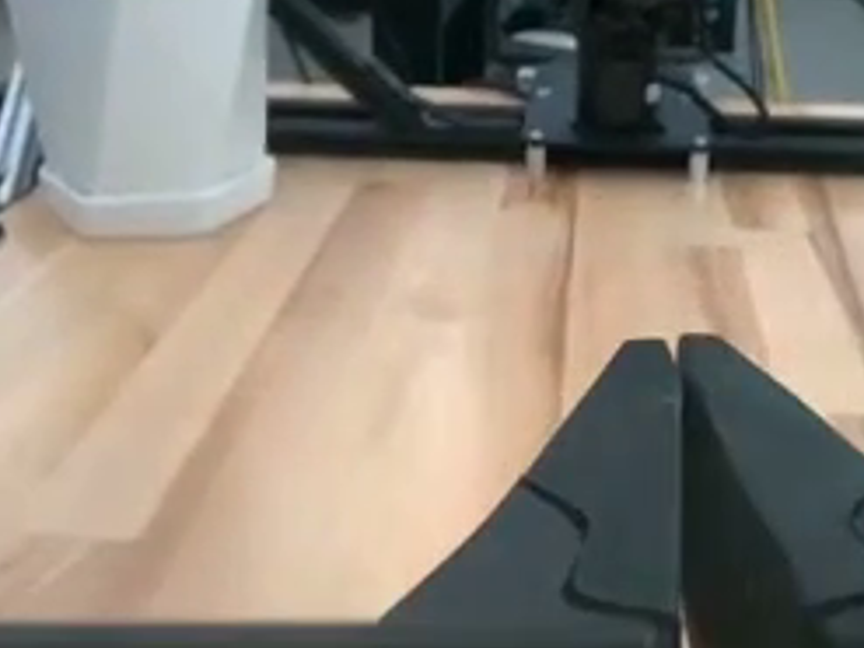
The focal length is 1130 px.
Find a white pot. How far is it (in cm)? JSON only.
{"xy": [141, 50], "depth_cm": 58.3}
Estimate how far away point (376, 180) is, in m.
0.729
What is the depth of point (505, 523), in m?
0.067
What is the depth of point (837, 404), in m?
0.478
